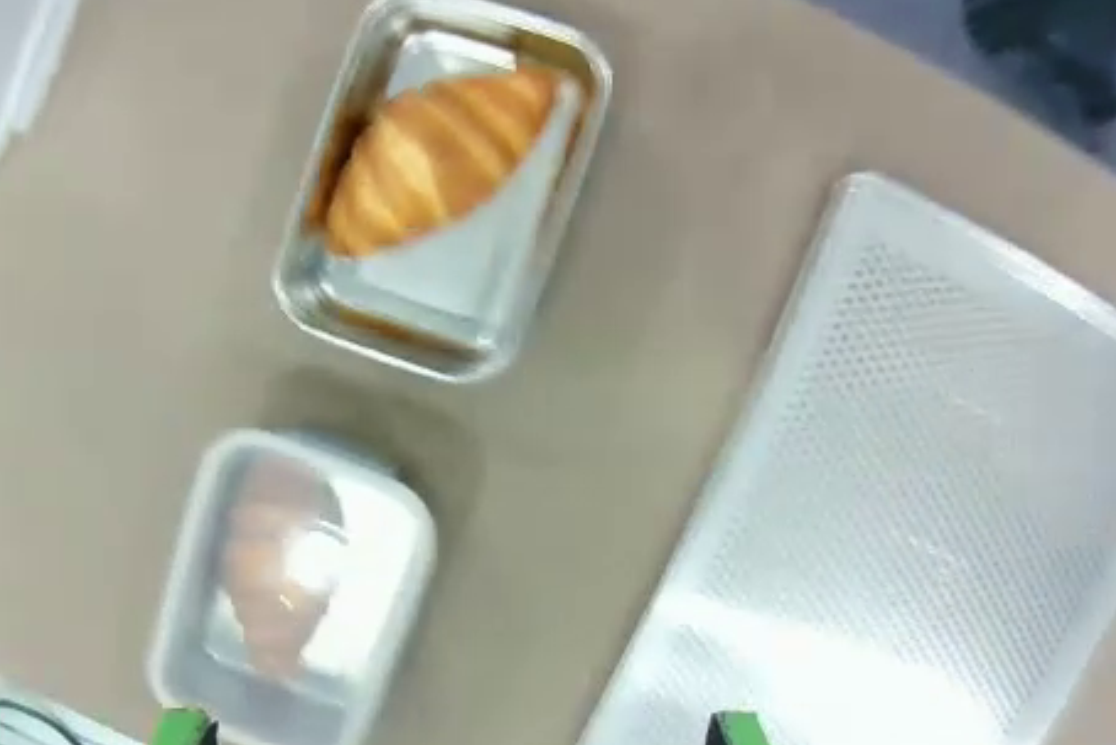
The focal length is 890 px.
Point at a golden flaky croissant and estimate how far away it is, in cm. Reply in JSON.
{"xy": [443, 146], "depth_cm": 42.0}
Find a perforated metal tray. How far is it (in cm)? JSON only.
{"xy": [957, 456], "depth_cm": 47.5}
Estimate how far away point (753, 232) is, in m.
0.458
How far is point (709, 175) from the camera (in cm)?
45.3
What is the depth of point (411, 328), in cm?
49.1
